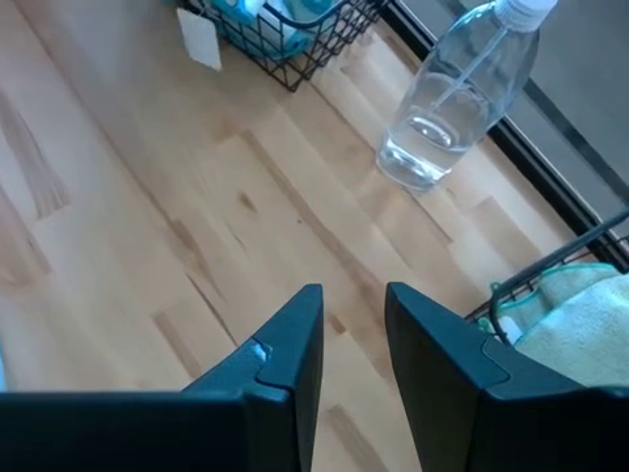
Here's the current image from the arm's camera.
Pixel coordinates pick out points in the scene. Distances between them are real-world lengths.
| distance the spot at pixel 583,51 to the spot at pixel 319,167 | 1900 millimeters |
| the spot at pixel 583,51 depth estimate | 1772 millimeters |
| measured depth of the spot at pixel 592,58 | 1769 millimeters |
